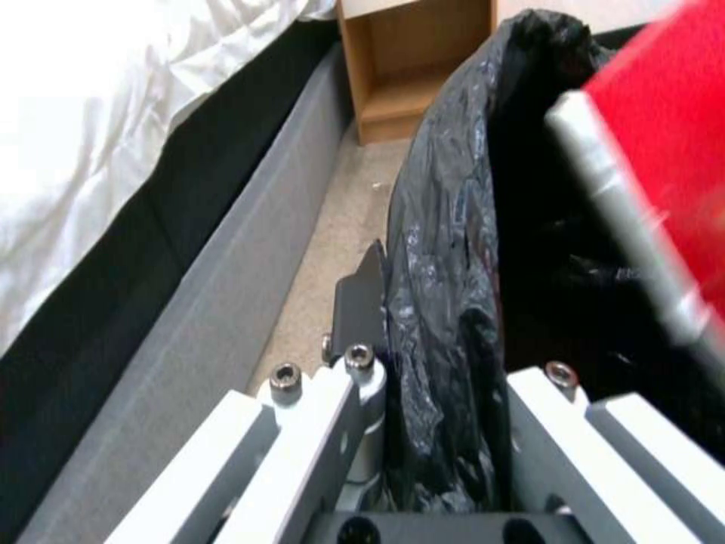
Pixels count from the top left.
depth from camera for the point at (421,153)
Depth: 4.7 in.
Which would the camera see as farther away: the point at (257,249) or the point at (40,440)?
the point at (257,249)
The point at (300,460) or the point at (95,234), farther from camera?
The point at (95,234) is more distant.
